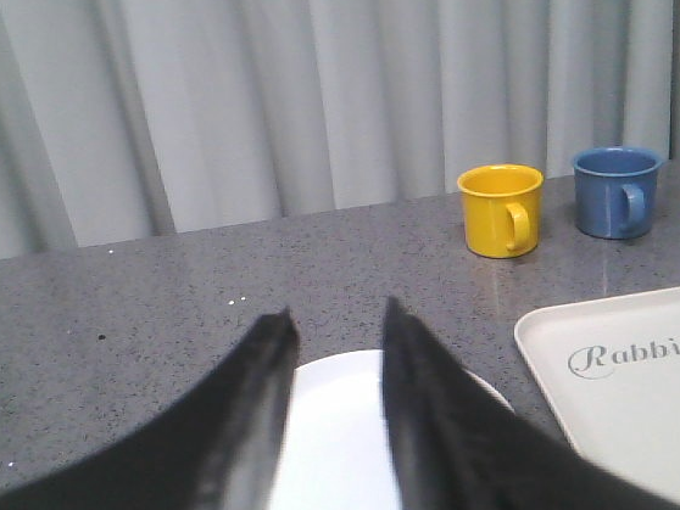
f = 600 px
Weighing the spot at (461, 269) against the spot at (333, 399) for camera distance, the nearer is the spot at (333, 399).
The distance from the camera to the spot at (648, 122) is 70.0 cm.
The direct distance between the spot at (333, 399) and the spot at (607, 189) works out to 32.2 cm.
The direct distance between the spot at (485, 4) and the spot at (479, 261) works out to 28.8 cm.
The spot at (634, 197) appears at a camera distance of 52.6 cm.
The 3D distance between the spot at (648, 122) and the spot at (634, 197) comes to 22.9 cm.
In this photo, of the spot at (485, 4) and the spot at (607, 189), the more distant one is the spot at (485, 4).
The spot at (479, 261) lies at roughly 56.5 cm from the camera.
